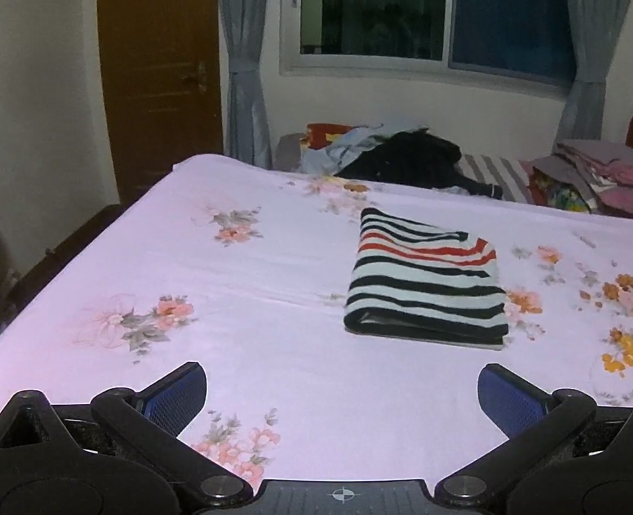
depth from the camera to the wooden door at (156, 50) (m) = 1.958
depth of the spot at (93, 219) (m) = 2.369
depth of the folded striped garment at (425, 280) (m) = 0.561
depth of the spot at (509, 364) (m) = 0.460
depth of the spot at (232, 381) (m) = 0.440
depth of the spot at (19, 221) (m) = 1.750
